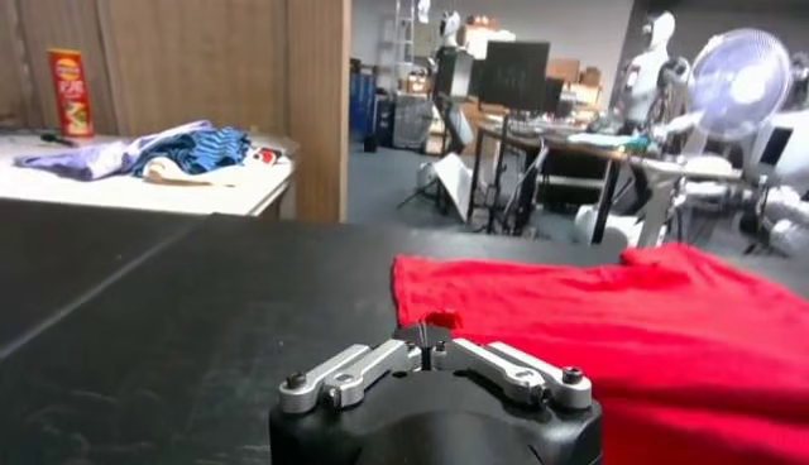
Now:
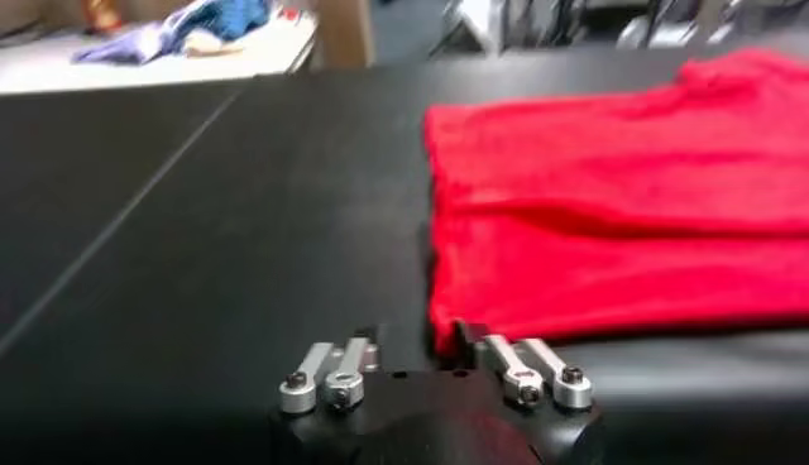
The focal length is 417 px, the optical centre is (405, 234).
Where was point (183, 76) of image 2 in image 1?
[131, 201]
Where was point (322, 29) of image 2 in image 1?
[297, 175]
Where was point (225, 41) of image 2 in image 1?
[191, 172]
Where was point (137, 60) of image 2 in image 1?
[88, 174]
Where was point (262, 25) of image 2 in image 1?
[235, 163]
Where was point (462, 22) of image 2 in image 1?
[436, 179]
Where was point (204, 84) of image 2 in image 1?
[149, 214]
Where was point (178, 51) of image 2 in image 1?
[138, 173]
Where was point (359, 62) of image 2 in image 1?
[331, 209]
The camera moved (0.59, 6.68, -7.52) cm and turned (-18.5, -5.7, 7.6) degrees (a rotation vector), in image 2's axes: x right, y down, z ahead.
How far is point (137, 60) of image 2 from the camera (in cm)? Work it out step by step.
Same point in image 1: (88, 174)
Lens distortion: small
Corrected for the turn = (88, 174) rotated by (18.5, 5.7, -7.6) degrees = (112, 78)
Parallax in x = 112 - 137 = -25 px
Pixels from centre = 112 - 405 = -293 px
Depth = (focal length * move right - pixels from centre * move ahead) / parallax = (417 * 0.59 - (-293) * (-7.52)) / (-25) = (246.03 - 2203.36) / (-25) = -1957.33 / (-25) = 78.3 cm
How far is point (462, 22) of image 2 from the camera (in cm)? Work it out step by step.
Same point in image 1: (436, 179)
Lens distortion: small
Corrected for the turn = (436, 179) rotated by (18.5, 5.7, -7.6) degrees = (466, 22)
Parallax in x = 466 - 462 = 4 px, too small to triangulate
Depth by eye ~ 347.8 cm
